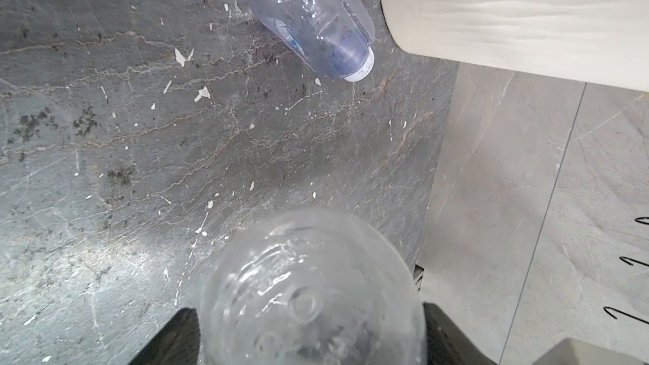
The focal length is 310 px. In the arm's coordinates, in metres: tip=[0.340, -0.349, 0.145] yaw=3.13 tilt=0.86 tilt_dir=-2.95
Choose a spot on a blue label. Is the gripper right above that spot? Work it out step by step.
Blue label: pixel (296, 35)
Going straight down, the gripper lands at: (128, 194)
Error right in the picture: about 0.092 m
Error up in the picture: about 0.079 m
Picture right, in the arm's axes = (cos(yaw), sin(yaw)) = (cos(3.13), sin(3.13)) = (-1.000, 0.012)
Picture up, in the arm's axes = (-sin(yaw), cos(yaw)) = (-0.012, -1.000)
Move = error right * picture right + error up * picture up = 0.092 * (-1.000, 0.012) + 0.079 * (-0.012, -1.000) = (-0.093, -0.078) m
New position = tip + move = (0.340, -0.349) + (-0.093, -0.078) = (0.247, -0.427) m
Distance to move = sqrt((-0.093)^2 + (-0.078)^2) = 0.121 m
Lined up (within 0.02 m)? 0.121 >= 0.02, so no
